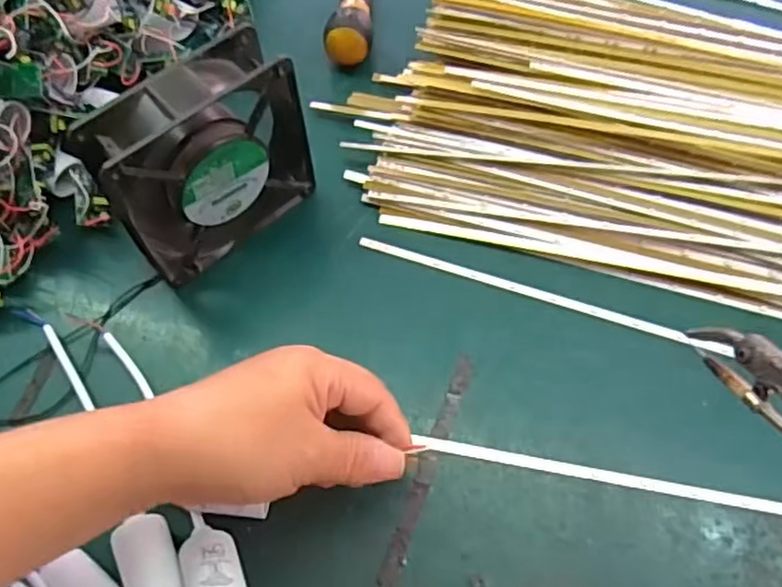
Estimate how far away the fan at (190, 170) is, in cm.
39.0
